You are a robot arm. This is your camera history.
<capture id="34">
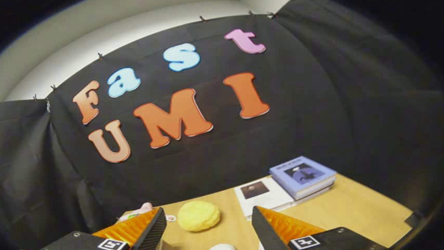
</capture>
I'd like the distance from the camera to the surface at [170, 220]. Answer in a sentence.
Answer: From the viewpoint of this photo, the surface at [170, 220] is 684 mm away.
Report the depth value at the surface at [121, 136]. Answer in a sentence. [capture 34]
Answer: The distance from the camera to the surface at [121, 136] is 878 mm.
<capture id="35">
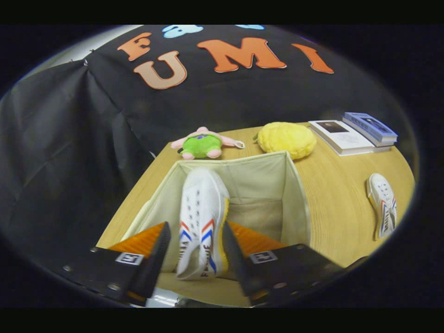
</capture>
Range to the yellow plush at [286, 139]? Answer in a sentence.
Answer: The picture puts the yellow plush at [286, 139] at a depth of 363 mm.
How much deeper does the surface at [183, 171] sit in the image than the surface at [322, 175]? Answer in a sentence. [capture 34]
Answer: Along the optical axis, the surface at [183, 171] is offset behind the surface at [322, 175] by 356 mm.
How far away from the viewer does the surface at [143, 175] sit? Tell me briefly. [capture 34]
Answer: The surface at [143, 175] is at a depth of 885 mm.
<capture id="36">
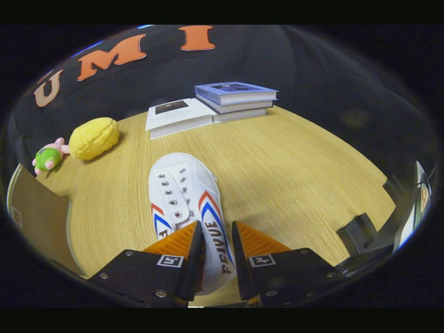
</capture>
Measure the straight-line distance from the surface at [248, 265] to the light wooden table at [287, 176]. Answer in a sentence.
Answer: A straight line from the surface at [248, 265] to the light wooden table at [287, 176] would be 185 mm long.
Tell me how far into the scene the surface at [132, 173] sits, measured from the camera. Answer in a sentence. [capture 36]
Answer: The camera is separated from the surface at [132, 173] by 263 mm.
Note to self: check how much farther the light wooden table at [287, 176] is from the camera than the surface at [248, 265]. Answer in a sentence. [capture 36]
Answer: The distance from the camera to the light wooden table at [287, 176] minus the distance to the surface at [248, 265] comes out to 157 mm.
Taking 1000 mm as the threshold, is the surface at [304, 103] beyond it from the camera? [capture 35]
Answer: No.
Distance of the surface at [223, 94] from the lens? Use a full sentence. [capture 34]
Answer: The camera's distance to the surface at [223, 94] comes out to 926 mm.
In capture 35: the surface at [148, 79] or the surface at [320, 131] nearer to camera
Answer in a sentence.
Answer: For the surface at [148, 79] versus the surface at [320, 131], closer to the camera is the surface at [320, 131].
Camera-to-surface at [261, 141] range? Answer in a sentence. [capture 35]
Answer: Along the camera's viewing axis, the surface at [261, 141] is 448 mm out.
